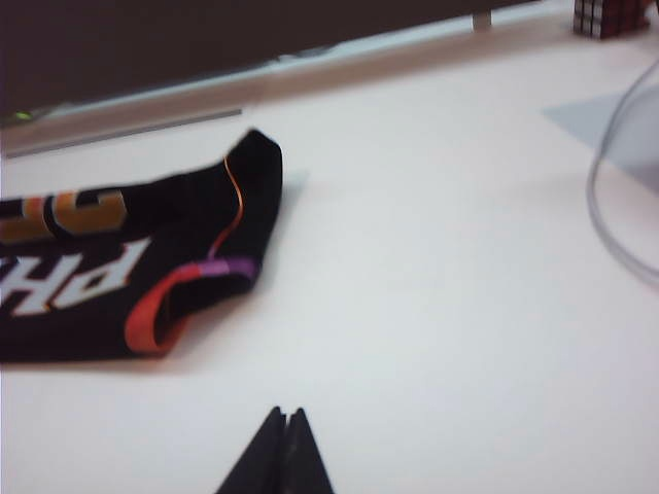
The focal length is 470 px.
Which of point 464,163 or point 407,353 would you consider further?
point 464,163

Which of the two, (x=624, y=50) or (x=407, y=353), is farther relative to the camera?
(x=624, y=50)

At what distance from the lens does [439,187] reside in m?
0.385

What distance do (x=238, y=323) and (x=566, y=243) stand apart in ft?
0.721

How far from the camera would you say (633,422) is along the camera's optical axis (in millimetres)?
207

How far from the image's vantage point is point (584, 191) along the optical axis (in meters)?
0.342

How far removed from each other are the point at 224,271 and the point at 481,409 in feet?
0.577

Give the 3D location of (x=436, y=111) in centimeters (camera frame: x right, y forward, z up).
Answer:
(10.7, 50.1, 14.3)

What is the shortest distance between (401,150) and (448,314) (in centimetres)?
21.5

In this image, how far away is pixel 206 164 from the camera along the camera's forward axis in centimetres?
51.2

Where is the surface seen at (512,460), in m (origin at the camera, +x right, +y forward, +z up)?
(0.077, 0.206, -0.094)

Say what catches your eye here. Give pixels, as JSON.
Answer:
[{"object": "thin cable", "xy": [592, 203]}]

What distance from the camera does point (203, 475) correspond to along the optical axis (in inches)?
9.09

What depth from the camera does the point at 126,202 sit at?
0.402 meters

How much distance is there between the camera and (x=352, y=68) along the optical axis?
664 millimetres

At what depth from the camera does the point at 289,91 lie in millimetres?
645

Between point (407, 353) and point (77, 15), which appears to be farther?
point (77, 15)

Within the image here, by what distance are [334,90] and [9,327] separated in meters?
0.446
